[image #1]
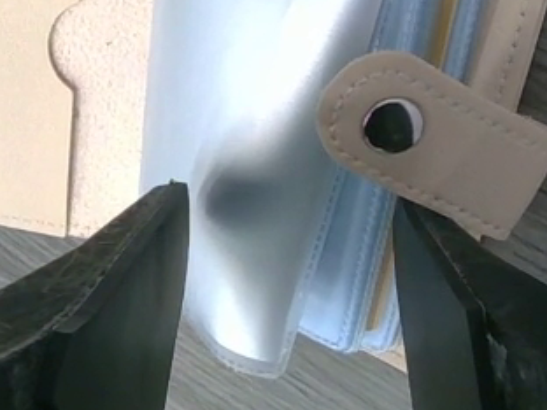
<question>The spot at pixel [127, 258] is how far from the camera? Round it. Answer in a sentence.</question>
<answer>The camera is 0.11m from the spot at pixel [127, 258].</answer>
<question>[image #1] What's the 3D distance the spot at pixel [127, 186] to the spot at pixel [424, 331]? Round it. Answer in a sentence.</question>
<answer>The distance is about 0.10m.</answer>
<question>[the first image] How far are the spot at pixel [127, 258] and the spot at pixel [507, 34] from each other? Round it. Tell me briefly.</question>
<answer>Estimated: 0.08m.</answer>
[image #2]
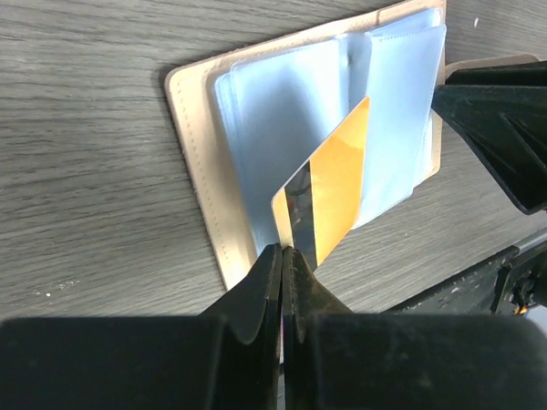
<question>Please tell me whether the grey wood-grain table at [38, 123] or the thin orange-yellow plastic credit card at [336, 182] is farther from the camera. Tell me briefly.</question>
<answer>The thin orange-yellow plastic credit card, by depth.</answer>
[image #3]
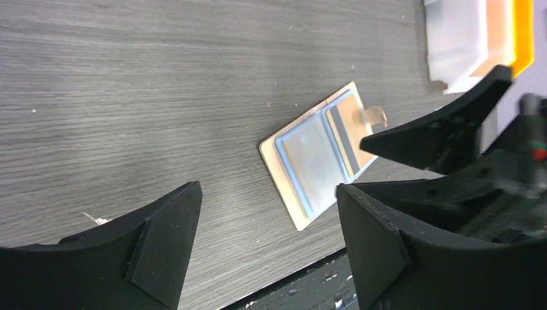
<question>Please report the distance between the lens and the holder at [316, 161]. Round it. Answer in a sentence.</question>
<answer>I'd say 0.29m.</answer>
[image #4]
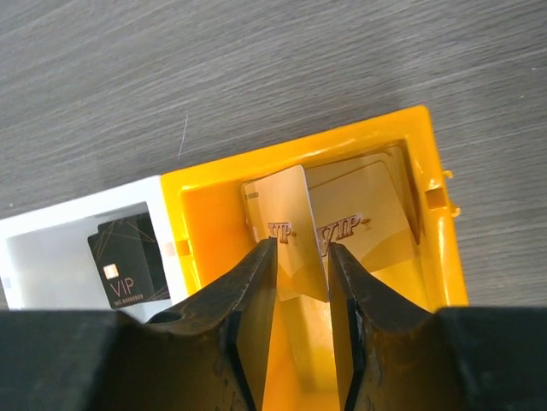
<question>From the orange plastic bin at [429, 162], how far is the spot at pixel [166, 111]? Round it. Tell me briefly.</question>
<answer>Looks like 0.19m.</answer>
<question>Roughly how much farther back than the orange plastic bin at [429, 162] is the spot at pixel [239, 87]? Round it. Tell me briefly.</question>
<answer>Around 0.11m deeper.</answer>
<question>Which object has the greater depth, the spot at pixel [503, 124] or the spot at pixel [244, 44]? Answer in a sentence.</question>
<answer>That would be the spot at pixel [244, 44].</answer>
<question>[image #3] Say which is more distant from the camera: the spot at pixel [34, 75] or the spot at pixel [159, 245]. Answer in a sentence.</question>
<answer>That's the spot at pixel [34, 75].</answer>
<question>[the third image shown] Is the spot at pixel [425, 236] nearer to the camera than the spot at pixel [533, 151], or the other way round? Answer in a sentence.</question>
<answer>The closer one is the spot at pixel [425, 236].</answer>
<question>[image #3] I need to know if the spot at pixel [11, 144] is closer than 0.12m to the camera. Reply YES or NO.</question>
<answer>NO.</answer>
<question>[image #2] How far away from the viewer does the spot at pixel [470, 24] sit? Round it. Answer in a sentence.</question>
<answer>That's 0.23m.</answer>
